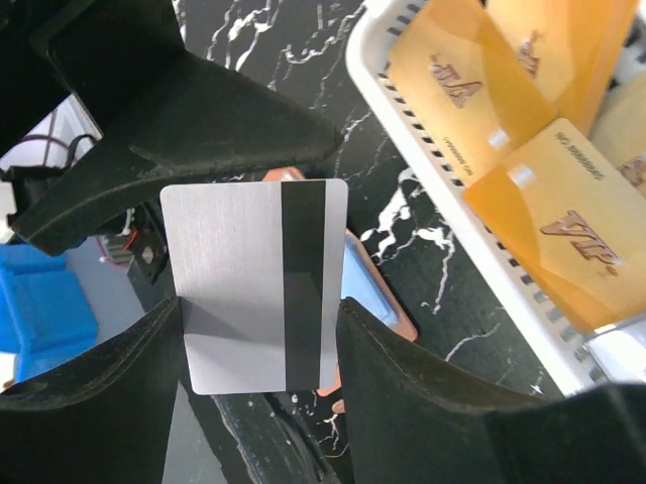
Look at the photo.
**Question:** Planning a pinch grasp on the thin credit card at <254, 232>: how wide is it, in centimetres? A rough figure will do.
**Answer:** approx. 5 centimetres

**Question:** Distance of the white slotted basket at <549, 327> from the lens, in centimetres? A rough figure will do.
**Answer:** approx. 19 centimetres

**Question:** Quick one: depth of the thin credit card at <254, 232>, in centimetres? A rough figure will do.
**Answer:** approx. 13 centimetres

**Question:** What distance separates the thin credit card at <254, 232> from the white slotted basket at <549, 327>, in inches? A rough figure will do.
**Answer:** approx. 6 inches

